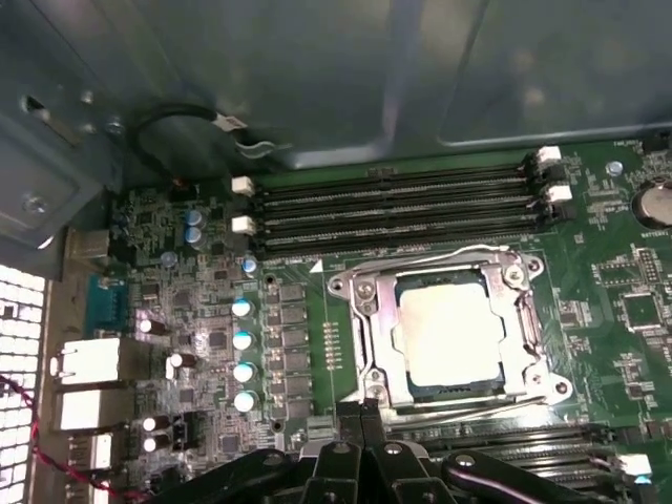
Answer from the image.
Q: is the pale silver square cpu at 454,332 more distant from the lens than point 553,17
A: yes
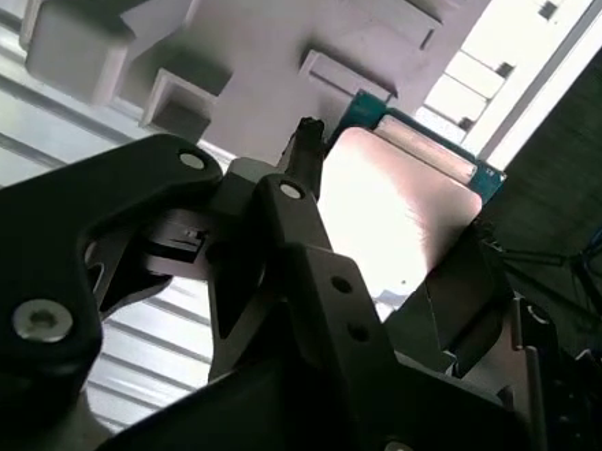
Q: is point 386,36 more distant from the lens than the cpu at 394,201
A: yes
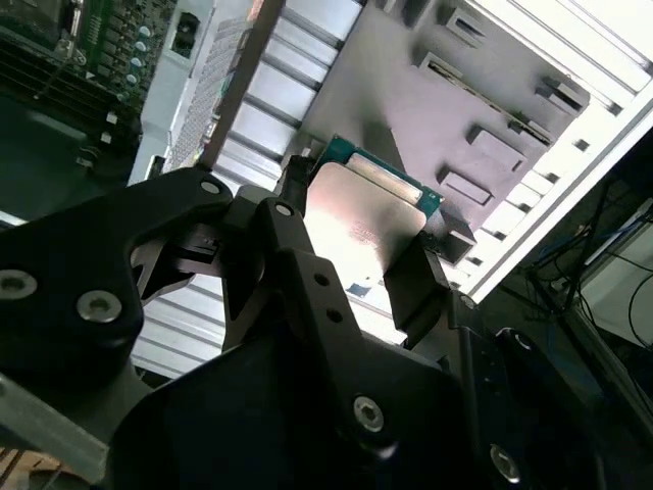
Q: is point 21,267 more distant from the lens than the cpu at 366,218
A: no
